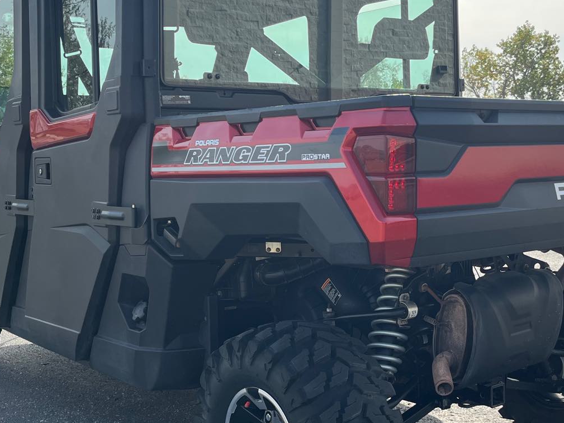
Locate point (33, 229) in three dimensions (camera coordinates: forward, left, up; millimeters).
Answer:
(4617, 1321, -101)

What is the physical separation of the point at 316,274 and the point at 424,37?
1832 millimetres

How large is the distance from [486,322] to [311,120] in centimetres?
99

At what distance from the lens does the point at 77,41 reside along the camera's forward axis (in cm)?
426

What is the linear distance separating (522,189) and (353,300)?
84 centimetres

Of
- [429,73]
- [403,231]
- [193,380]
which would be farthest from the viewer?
[429,73]

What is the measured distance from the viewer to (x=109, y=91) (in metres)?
3.82

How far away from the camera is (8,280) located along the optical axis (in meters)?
4.87

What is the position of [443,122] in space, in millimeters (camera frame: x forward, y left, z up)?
(2692, -514, 284)

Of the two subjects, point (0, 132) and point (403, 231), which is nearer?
point (403, 231)

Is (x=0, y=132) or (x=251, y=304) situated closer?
(x=251, y=304)

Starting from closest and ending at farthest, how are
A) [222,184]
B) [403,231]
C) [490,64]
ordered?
[403,231] → [222,184] → [490,64]

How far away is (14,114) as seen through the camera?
187 inches

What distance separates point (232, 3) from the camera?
3980 mm

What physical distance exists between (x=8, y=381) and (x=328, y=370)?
3351mm

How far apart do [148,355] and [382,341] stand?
1.08 metres

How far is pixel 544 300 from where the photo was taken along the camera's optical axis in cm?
326

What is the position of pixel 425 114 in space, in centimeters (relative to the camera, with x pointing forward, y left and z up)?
(266, -45, 30)

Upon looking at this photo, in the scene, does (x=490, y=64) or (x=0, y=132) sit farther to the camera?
(x=490, y=64)

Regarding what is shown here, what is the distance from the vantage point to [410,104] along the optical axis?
261cm

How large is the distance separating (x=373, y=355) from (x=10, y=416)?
2.61 m

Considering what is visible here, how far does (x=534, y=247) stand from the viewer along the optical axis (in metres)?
3.01

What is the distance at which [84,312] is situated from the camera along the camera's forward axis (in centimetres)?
409
